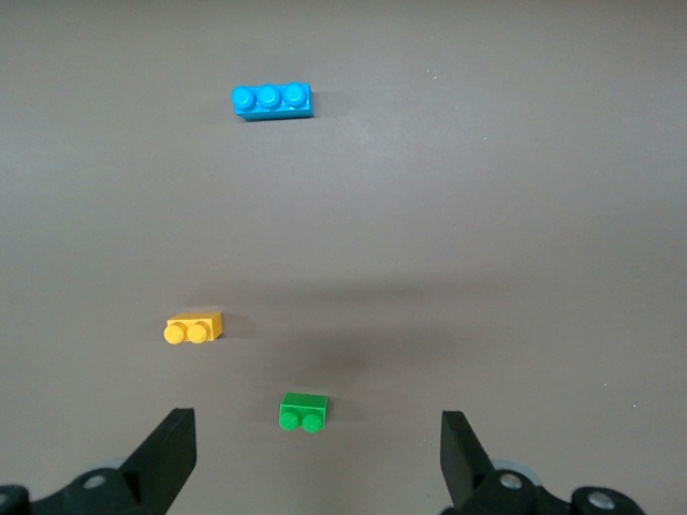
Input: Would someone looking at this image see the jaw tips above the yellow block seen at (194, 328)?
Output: No.
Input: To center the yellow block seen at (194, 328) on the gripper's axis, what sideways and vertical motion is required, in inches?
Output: Shift 7.5 in left and 2.3 in down.
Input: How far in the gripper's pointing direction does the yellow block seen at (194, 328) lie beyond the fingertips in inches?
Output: 14.9 in ahead.
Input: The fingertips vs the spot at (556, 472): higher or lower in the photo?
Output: In the photo, the fingertips appear higher than the spot at (556, 472).
